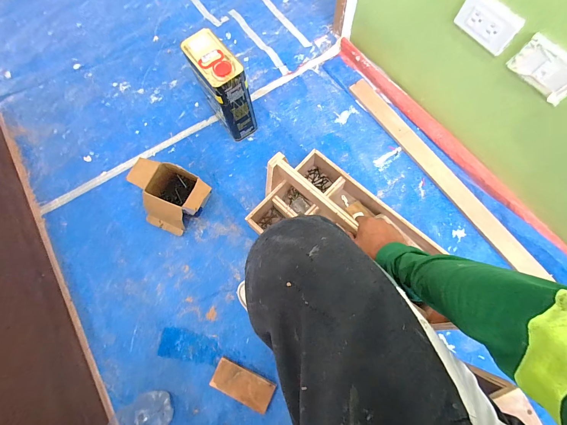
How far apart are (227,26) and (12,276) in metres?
0.961

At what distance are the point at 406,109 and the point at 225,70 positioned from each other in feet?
1.752

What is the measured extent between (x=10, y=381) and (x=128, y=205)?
0.452 meters

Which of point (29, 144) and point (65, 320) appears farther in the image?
point (29, 144)

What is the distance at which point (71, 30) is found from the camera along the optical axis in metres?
0.954

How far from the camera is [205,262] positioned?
0.748 m

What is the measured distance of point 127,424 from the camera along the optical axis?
62.2 centimetres

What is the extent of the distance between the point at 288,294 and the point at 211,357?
567 millimetres

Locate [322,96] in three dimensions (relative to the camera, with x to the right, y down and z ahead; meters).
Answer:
(0.125, -0.375, 0.876)

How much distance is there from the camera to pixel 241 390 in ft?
2.138

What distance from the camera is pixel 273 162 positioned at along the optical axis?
1.994 feet

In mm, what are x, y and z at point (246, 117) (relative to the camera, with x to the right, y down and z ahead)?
(-103, -268, 762)

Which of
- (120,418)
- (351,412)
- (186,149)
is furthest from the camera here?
(186,149)

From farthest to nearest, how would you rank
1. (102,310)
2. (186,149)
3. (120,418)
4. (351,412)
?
(186,149) > (102,310) > (120,418) > (351,412)

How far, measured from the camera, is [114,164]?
2.776 feet

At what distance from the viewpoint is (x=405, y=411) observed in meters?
0.264

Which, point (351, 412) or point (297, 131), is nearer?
point (351, 412)

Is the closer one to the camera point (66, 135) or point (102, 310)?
point (102, 310)

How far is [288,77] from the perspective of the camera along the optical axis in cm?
89.2

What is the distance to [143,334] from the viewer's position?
70.5cm

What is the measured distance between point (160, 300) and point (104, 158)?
474 millimetres

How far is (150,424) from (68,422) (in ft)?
0.544

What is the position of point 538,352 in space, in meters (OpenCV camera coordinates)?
(0.199, 0.110, 0.213)
